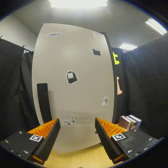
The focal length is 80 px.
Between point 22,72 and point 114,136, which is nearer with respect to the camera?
point 114,136

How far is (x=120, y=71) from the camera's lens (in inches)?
42.43

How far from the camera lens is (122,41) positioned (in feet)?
7.38

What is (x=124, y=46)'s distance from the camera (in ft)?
8.02

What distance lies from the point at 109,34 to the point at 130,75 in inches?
79.59

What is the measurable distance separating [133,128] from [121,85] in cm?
76.4

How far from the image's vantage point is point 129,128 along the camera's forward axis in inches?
16.84

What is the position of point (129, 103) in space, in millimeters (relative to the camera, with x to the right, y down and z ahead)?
(712, 323, 992)

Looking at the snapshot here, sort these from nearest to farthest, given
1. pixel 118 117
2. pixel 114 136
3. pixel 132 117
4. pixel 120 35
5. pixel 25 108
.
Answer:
pixel 114 136, pixel 132 117, pixel 25 108, pixel 118 117, pixel 120 35

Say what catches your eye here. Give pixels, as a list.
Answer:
- light wooden tabletop (81, 158)
- cabinet (71, 98)
- tall dark handle (44, 102)

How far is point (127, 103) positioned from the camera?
102.4cm

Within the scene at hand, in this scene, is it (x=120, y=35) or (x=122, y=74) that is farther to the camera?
(x=120, y=35)

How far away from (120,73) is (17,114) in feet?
5.24

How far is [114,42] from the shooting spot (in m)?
2.39

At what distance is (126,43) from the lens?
2313mm

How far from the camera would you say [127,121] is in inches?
17.88

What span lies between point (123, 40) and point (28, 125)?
3.75m

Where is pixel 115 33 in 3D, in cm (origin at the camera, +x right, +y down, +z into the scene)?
(110.3, -195.1, 188.3)
